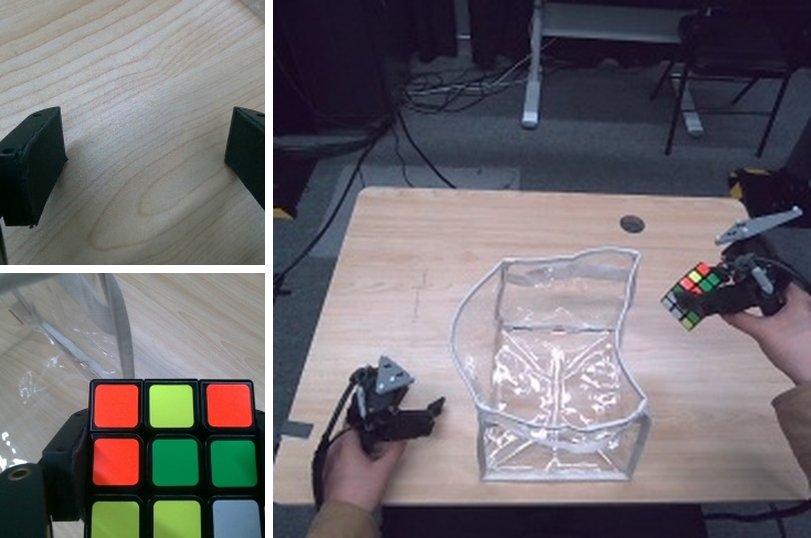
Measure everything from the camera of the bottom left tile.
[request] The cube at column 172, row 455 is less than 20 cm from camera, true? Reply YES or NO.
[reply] YES.
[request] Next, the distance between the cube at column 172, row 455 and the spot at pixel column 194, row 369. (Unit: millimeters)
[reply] 242 mm.
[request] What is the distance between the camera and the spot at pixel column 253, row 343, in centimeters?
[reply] 30.9 cm.
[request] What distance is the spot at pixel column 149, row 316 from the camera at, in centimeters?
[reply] 33.9 cm.
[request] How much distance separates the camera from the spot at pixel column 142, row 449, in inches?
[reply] 3.1 in.
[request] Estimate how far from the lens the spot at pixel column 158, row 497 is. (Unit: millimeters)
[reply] 75 mm.
